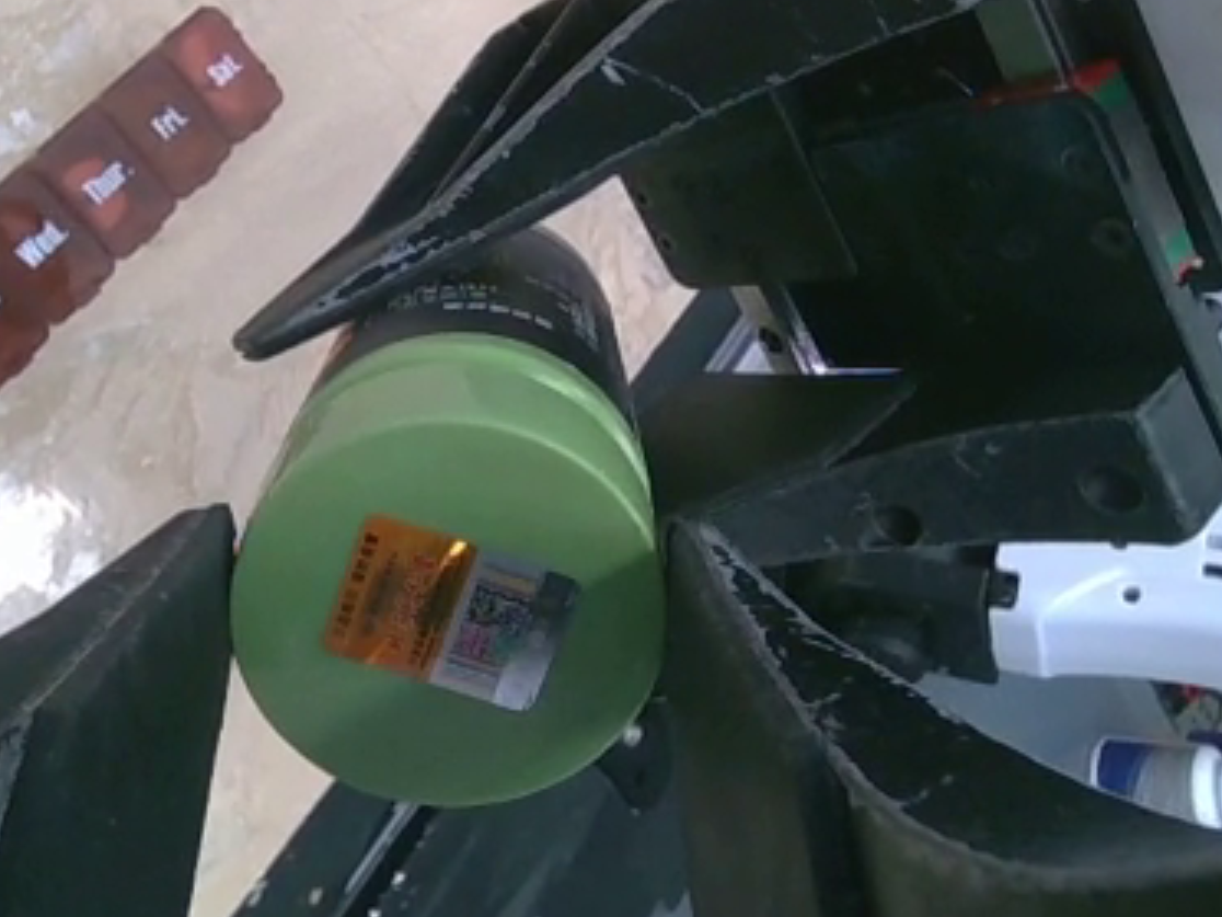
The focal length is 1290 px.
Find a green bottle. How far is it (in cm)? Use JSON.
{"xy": [448, 580], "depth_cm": 14.1}
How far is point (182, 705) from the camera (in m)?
0.11
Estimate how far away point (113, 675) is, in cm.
9.5
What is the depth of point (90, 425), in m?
0.38
